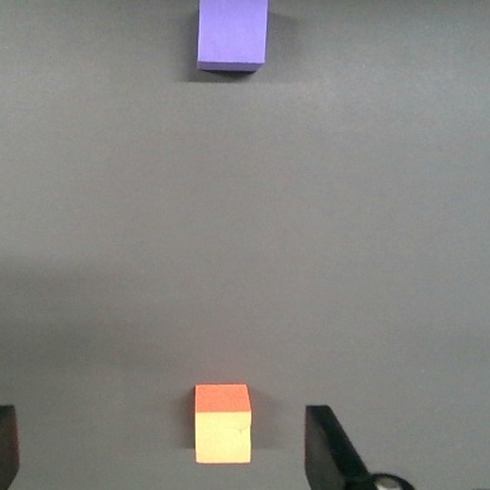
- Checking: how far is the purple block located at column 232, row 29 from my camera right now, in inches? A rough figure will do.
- 18 in.
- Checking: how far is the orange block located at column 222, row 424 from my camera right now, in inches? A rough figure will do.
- 21 in.
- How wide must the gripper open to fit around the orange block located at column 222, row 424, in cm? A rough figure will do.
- 6 cm.
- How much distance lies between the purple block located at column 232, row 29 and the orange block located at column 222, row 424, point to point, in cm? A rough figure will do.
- 40 cm.
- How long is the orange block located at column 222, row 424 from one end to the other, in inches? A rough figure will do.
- 3 in.
